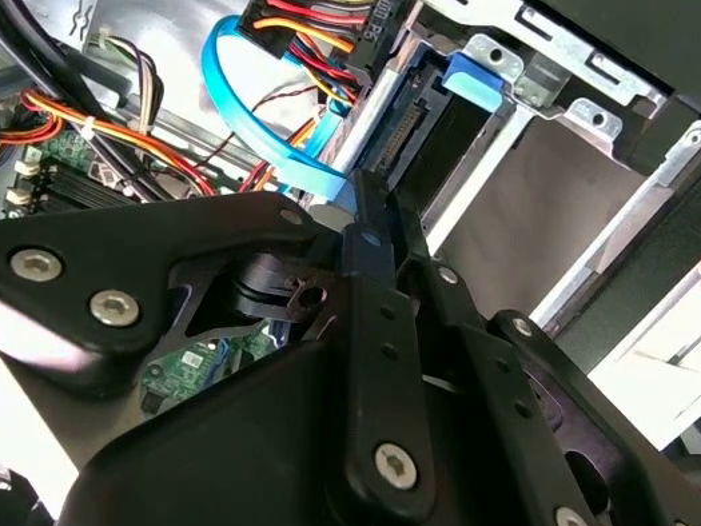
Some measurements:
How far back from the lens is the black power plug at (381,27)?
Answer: 0.114 meters
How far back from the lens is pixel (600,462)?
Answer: 0.096 meters
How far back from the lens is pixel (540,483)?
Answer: 0.072 meters
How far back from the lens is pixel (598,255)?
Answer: 0.162 meters
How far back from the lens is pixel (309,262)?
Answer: 0.113 meters
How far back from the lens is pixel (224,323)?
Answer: 0.112 meters
